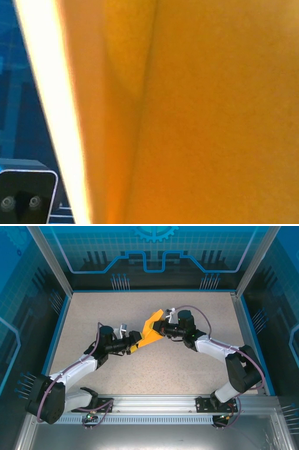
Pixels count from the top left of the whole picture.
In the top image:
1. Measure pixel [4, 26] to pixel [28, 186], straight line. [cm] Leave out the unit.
50.7
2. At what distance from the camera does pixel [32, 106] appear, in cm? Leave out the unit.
64.4
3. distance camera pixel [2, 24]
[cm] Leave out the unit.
61.1
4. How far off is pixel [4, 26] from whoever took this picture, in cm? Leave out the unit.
61.2
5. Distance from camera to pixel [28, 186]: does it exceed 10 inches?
no
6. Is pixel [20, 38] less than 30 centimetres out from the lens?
no
